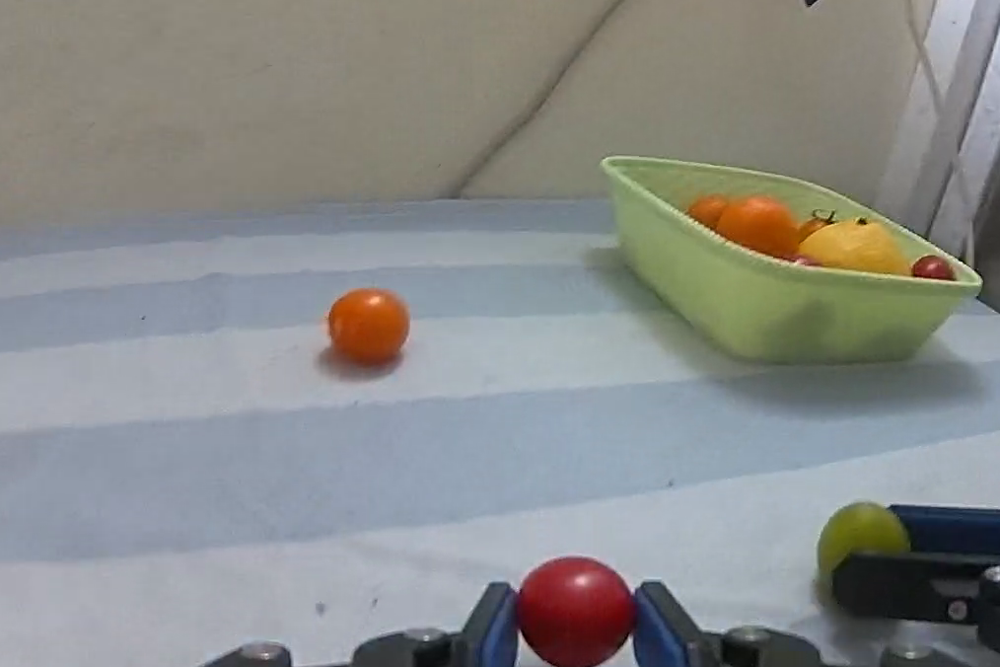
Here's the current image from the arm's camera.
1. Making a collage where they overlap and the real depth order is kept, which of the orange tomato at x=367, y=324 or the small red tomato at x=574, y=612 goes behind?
the orange tomato
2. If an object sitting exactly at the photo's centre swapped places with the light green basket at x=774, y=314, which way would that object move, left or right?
right
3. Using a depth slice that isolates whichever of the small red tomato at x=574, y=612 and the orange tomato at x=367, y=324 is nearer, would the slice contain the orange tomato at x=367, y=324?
no
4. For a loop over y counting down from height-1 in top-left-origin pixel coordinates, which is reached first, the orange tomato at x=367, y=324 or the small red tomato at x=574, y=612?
the small red tomato
